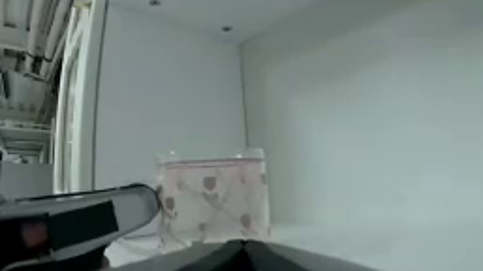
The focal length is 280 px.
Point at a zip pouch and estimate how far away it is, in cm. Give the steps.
Pixel: (211, 194)
Edge pixels: (162, 204), (267, 193)
Size in the image = sqrt((267 - 162)^2 + (204 - 193)^2) = 106 px
Real size ≈ 7.6 cm
Depth = focal length * real size / size in the image = 280 * 7.6 / 106 = 20.1 cm
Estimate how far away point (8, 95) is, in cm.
322.5
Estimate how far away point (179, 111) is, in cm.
39.9
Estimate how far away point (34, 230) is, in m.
0.130
